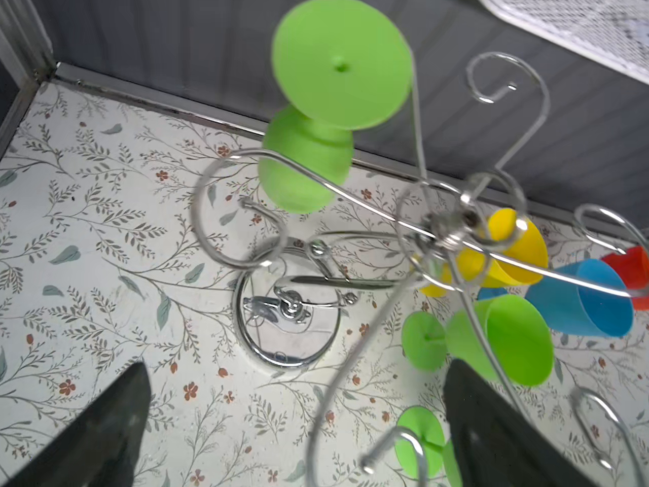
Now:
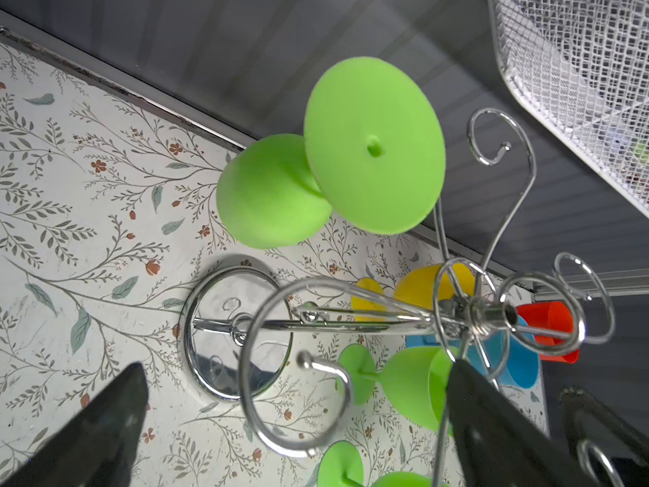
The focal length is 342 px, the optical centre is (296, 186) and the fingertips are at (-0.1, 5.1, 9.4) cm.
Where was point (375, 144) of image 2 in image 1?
[342, 64]
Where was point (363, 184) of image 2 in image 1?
[334, 96]
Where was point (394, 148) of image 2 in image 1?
[360, 64]
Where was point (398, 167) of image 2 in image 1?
[365, 78]
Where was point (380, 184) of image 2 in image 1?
[349, 94]
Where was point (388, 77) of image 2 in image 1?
[351, 7]
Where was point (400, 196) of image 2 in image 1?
[368, 100]
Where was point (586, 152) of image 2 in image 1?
[598, 52]
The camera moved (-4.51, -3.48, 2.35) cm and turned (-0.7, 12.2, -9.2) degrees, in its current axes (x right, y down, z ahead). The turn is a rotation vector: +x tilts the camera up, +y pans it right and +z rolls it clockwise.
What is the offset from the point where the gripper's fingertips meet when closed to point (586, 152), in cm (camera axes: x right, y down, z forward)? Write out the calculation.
Same point in image 1: (598, 52)
Lens distortion: small
Without the rotation = (598, 52) rotated by (0.7, -12.2, 9.2) degrees = (503, 105)
Disparity in x = 503 - 586 = -83 px
Pixels from centre = 503 - 296 = 207 px
Depth = (focal length · move right - pixels from centre · move ahead) / disparity = (342 · (-4.51) - 207 · 2.35) / (-83) = (-1542.42 - 486.45) / (-83) = -2028.87 / (-83) = 24.4 cm
Right of the camera ≈ 20.7 cm
Down from the camera ≈ -2.2 cm
Offset = (right, down, depth) - fingertips = (20.7, -2.2, 24.4) - (-0.1, 5.1, 9.4) = (20.8, -7.3, 15.0) cm
Between the fingers? no
